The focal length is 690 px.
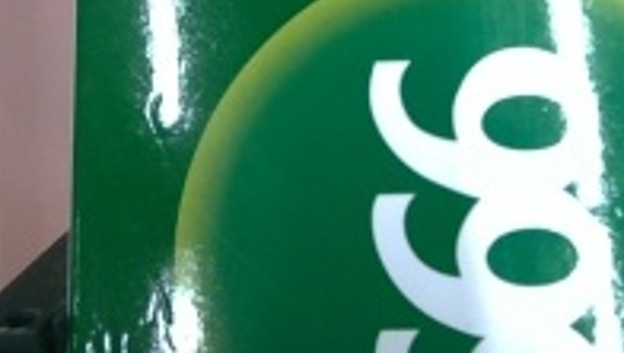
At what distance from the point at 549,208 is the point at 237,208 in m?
0.03

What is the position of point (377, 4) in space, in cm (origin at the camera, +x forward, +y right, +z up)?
(6.7, 0.6, 1.7)

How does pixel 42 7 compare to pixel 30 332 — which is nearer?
pixel 30 332

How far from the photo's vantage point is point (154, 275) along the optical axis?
6.8 cm

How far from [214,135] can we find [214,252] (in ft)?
0.04

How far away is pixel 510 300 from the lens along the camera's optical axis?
63 millimetres

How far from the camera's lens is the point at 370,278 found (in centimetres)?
6.5

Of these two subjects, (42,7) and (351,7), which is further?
(42,7)

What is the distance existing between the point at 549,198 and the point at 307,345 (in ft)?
0.09

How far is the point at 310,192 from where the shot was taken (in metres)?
0.07

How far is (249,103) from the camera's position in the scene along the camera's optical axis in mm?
68

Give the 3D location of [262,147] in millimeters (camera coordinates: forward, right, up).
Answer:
(67, -5, 3)

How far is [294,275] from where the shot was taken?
66mm

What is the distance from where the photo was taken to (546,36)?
64 millimetres

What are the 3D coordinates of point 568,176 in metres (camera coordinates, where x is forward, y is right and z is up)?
(0.063, 0.024, 0.000)

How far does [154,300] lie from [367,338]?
2.1 cm

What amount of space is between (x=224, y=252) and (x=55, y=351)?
0.068 feet

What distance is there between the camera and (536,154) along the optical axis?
0.208 feet

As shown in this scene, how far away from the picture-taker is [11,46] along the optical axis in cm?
16.1

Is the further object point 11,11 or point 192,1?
point 11,11
